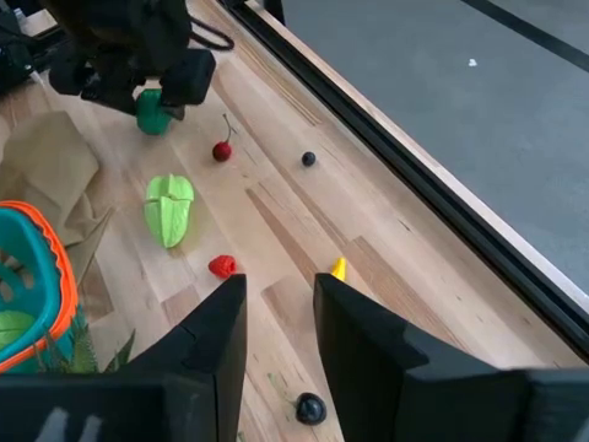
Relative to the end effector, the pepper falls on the left.
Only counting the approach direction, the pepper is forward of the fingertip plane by 40.0 centimetres.
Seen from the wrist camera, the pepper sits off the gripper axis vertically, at 1.0 centimetres up.
